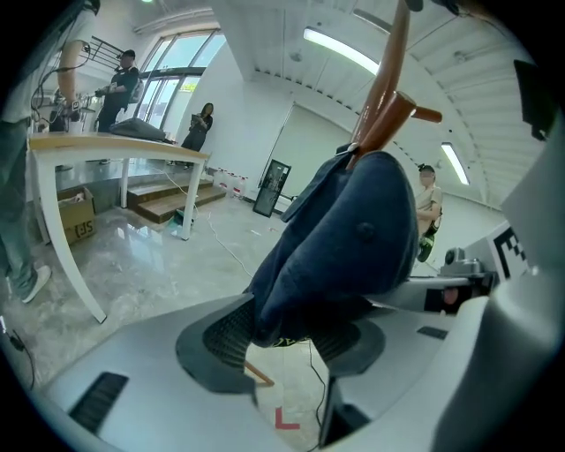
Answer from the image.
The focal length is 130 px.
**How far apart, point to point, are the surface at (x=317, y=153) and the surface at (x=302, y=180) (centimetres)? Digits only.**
74.9

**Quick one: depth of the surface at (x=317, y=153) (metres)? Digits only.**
2.848

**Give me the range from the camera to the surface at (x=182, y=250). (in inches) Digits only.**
39.3

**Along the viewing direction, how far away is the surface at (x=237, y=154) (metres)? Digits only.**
2.749

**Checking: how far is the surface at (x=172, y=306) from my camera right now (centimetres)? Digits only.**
58.5

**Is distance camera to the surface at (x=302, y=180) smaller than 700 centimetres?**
yep

